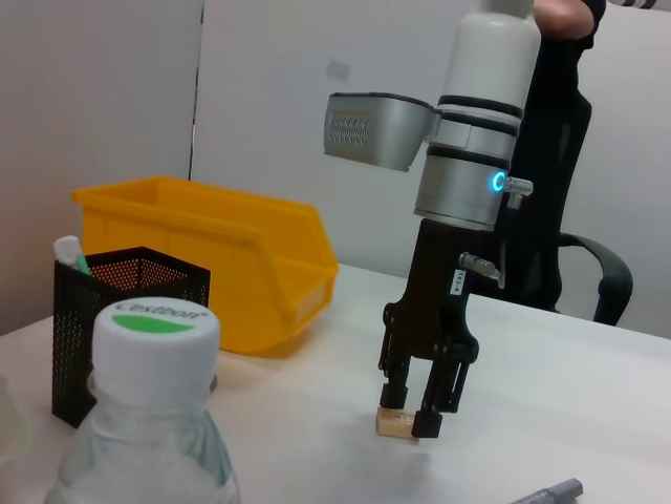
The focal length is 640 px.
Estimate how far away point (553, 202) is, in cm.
168.5
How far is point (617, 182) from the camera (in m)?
2.377
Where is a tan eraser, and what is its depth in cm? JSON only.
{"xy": [396, 423], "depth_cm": 46.3}
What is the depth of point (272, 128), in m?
0.887
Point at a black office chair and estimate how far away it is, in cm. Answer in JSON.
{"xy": [615, 275], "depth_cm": 135.0}
